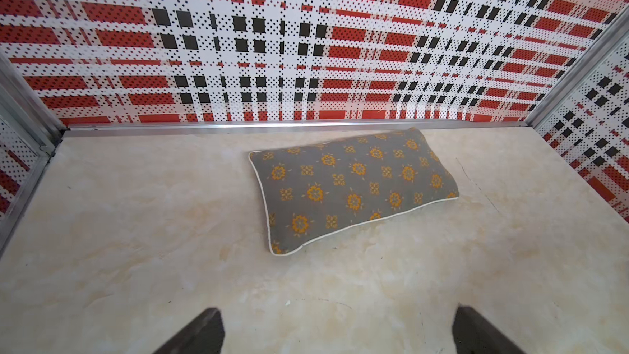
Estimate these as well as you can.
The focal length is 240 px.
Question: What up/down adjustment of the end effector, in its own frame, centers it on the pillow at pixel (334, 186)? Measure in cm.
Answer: down by 9 cm

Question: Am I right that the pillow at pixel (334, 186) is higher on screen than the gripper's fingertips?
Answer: yes

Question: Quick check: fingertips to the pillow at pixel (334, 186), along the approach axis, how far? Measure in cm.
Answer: 27 cm

